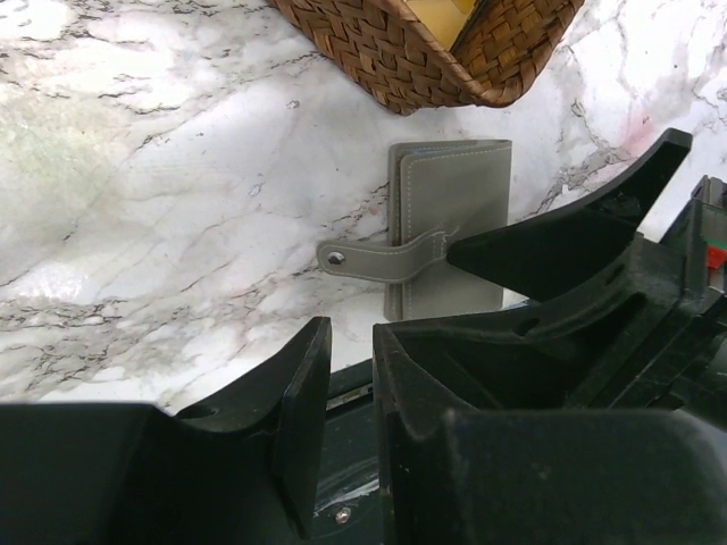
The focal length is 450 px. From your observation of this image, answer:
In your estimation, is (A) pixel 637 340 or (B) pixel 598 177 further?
(B) pixel 598 177

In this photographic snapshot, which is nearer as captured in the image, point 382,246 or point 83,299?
point 83,299

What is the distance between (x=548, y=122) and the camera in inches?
10.89

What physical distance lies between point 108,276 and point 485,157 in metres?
0.21

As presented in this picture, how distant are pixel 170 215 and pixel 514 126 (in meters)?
0.20

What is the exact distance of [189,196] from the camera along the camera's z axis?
203 mm

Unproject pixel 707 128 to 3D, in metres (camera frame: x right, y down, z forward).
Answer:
(0.267, -0.117, 0.345)

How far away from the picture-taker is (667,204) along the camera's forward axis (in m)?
0.35

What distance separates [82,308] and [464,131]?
21.5 centimetres

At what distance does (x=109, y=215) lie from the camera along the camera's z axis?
19.1cm

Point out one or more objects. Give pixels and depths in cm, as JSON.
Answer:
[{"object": "wicker tray", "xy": [420, 56], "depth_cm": 15.6}]

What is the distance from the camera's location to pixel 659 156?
0.18 metres

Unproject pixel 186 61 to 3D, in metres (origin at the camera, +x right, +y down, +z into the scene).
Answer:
(-0.076, -0.091, 0.186)

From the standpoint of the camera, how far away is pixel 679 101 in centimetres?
32.2

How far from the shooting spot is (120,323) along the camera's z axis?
0.677 feet

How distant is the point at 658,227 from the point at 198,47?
13.98 inches

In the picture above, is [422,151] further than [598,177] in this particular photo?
No

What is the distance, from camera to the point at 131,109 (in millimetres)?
183
